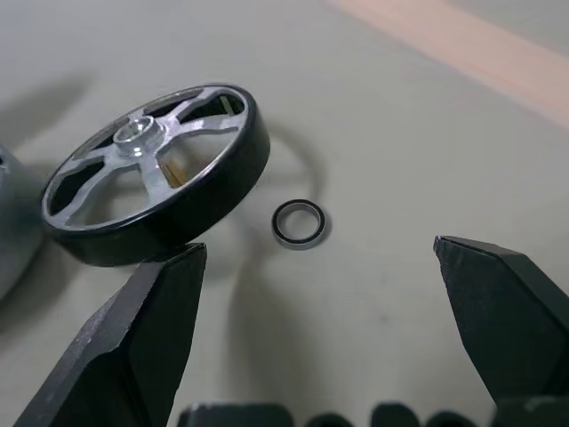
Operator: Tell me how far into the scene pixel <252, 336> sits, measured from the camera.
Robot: around 109 mm
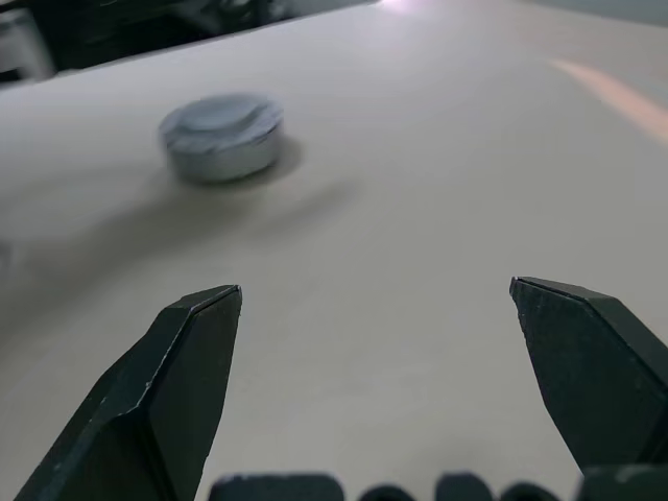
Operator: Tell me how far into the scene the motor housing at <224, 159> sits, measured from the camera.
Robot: around 280 mm
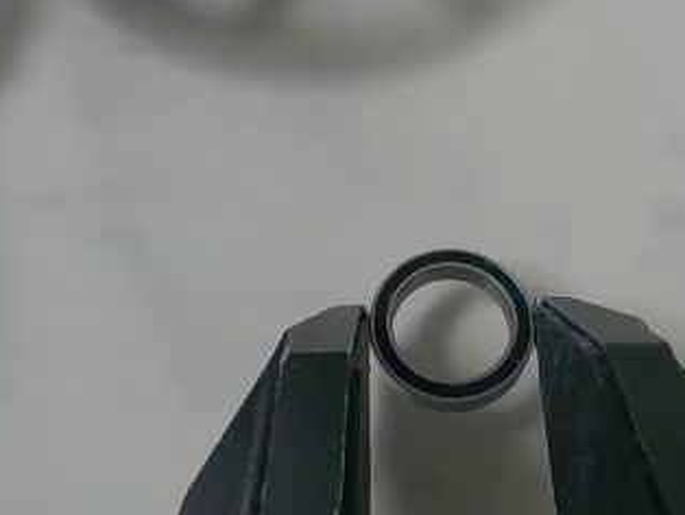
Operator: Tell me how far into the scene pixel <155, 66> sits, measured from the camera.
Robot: around 146 mm
